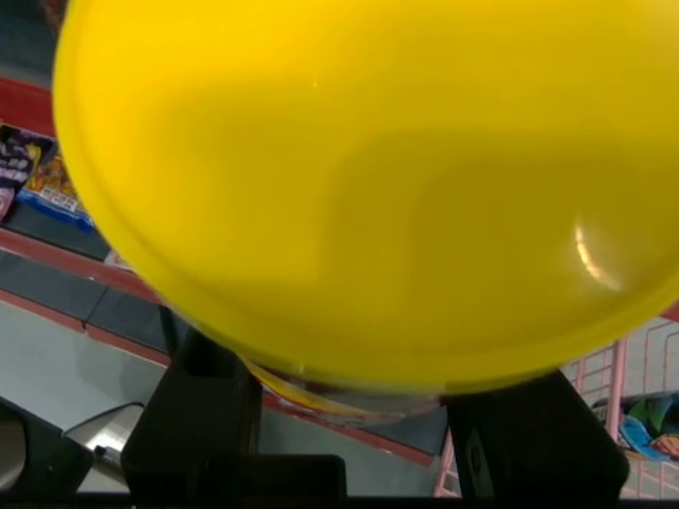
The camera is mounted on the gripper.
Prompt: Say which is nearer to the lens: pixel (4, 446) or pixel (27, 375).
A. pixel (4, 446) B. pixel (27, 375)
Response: A

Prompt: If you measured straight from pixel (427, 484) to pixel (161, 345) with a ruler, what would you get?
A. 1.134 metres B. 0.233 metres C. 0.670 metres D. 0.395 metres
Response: C

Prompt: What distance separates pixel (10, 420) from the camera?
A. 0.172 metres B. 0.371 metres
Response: B

